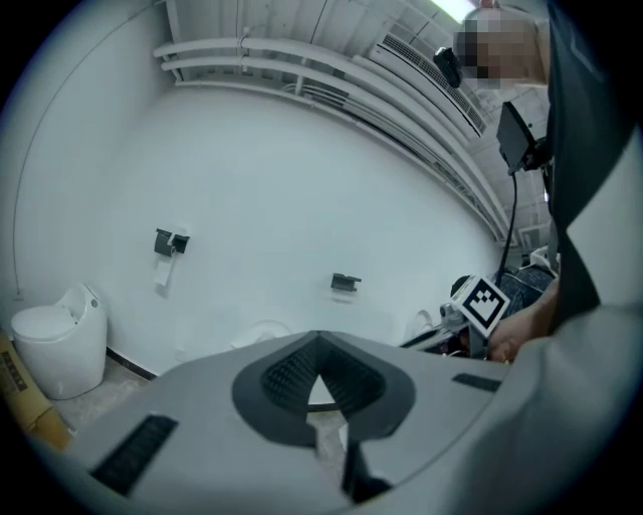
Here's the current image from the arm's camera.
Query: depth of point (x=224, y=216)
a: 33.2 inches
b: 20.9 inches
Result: a
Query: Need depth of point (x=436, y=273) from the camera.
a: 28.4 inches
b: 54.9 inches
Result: b
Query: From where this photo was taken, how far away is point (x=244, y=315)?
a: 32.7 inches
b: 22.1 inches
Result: a
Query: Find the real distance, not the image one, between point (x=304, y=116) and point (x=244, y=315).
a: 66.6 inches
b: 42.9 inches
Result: a
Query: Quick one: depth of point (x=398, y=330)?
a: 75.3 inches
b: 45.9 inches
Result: b
